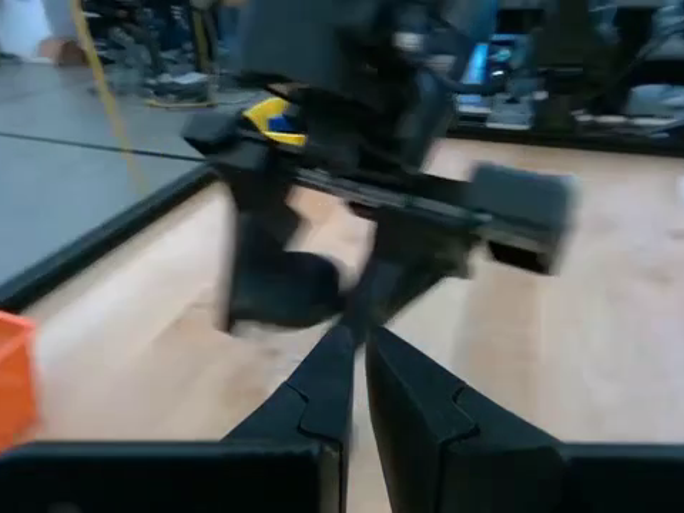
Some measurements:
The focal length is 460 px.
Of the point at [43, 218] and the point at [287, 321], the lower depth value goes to the point at [287, 321].
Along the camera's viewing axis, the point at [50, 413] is 0.25 m out.
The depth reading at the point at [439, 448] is 0.06 m.
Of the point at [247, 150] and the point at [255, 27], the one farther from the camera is the point at [247, 150].
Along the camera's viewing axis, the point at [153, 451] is 0.03 m out.
